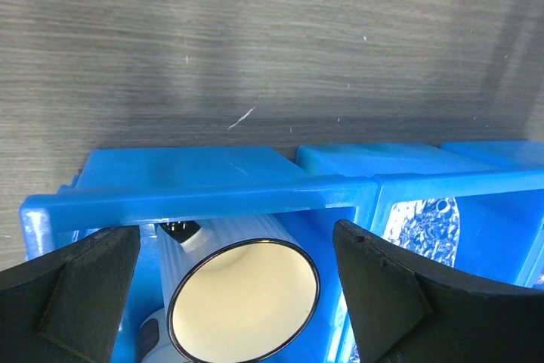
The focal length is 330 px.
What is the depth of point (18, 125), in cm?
20.0
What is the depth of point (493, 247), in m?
0.25
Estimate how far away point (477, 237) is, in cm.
26.4
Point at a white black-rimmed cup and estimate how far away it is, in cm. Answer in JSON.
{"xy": [239, 275], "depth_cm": 19.1}
